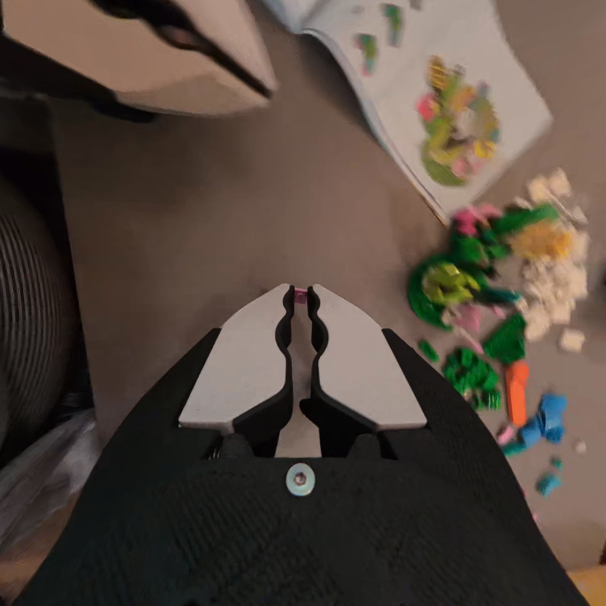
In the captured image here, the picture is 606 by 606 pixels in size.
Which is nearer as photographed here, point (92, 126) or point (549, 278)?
point (92, 126)

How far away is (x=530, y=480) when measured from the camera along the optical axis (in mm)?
294

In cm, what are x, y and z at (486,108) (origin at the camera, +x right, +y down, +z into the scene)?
(15.2, -16.1, 21.0)

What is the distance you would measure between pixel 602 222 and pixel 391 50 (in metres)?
0.254

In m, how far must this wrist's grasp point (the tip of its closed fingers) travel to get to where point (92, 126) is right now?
0.189

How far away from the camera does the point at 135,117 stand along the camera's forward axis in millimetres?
127

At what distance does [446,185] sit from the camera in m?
0.218

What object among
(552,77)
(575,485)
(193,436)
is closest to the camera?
(193,436)

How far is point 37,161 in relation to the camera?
232mm

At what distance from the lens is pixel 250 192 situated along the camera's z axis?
0.651 feet

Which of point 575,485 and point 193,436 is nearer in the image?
point 193,436

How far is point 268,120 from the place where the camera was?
0.627 feet

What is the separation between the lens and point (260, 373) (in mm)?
77

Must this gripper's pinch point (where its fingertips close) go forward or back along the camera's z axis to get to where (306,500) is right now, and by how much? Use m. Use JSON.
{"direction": "back", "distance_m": 0.097}

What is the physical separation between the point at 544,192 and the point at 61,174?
0.388 meters

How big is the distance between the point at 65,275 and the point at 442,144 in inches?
13.34

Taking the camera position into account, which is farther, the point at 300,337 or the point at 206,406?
the point at 300,337

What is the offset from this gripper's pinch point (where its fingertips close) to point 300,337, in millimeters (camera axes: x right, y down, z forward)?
(-2, 39, 81)

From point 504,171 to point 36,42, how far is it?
0.989 feet

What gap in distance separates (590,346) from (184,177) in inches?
16.68

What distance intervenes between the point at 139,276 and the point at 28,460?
14.5 centimetres

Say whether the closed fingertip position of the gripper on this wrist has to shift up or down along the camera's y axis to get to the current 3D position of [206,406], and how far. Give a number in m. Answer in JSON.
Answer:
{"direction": "down", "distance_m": 0.036}

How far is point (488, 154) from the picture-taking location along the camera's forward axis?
21.7cm

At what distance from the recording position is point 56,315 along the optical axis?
209 millimetres

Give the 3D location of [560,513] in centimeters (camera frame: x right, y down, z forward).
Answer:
(31.5, 25.7, 31.1)

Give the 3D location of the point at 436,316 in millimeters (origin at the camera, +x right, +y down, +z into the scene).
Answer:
(122, 12, 232)

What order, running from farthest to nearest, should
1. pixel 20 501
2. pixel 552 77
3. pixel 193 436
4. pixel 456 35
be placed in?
pixel 552 77 → pixel 456 35 → pixel 20 501 → pixel 193 436
